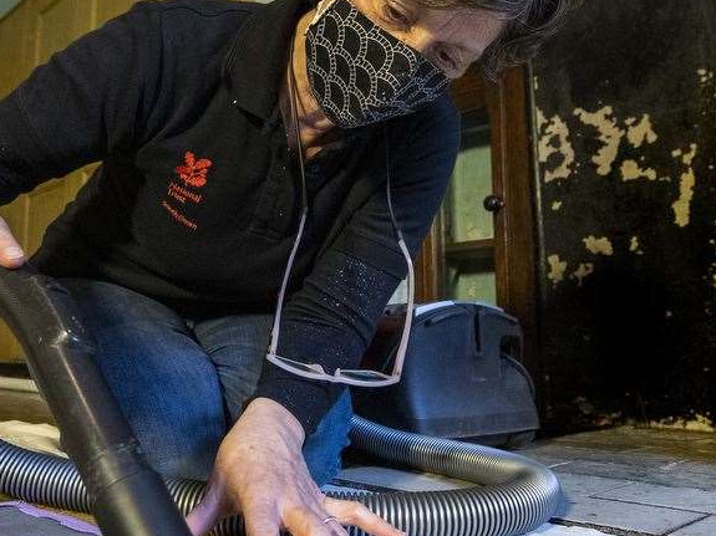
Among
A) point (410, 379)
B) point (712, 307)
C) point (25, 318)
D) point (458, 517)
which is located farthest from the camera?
point (712, 307)

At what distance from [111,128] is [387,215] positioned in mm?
436

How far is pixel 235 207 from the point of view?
107 centimetres

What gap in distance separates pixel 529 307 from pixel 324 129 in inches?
60.6

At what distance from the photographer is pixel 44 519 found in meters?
0.95

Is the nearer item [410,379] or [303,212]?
[303,212]

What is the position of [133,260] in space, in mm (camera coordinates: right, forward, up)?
(-368, 1177, 12)

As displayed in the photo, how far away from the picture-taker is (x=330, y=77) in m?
0.99

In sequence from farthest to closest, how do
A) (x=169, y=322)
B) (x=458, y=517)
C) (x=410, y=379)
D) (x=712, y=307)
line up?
1. (x=712, y=307)
2. (x=410, y=379)
3. (x=169, y=322)
4. (x=458, y=517)

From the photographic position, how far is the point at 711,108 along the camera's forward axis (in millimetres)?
2163

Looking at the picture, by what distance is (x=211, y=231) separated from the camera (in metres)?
1.09

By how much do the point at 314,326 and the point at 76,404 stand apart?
19.2 inches

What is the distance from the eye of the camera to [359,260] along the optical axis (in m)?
1.12

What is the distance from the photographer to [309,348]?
3.36ft

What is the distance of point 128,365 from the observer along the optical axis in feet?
3.55

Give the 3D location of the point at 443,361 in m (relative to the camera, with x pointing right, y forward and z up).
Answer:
(0.18, 1.69, -0.21)

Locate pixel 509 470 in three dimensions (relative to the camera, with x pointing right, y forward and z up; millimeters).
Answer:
(228, 1190, -312)

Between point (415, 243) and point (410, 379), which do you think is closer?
point (415, 243)

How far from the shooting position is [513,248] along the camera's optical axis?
252 cm

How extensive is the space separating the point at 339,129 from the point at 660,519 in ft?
2.38

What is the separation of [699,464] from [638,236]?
2.72ft

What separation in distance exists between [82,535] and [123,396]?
23 centimetres
